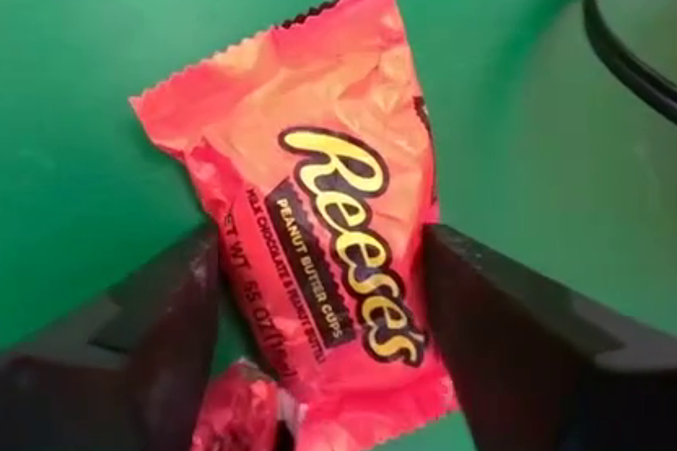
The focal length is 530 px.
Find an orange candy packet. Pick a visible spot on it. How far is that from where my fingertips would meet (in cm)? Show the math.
Where the fingertips would meet: pixel (321, 254), depth ≈ 10.9 cm
Orange candy packet: pixel (290, 119), depth ≈ 9.3 cm
Ahead = object depth - fingertip depth = 9.3 - 10.9 = -1.6 cm
Right of the fingertips ≈ -0.7 cm
Down from the fingertips ≈ -2.6 cm
Distance = √(ahead² + right² + down²) = √((-1.6)² + (-0.7)² + (-2.6)²) = 3.1 cm
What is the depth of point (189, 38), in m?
0.105
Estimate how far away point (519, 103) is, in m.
0.125
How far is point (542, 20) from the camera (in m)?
0.128
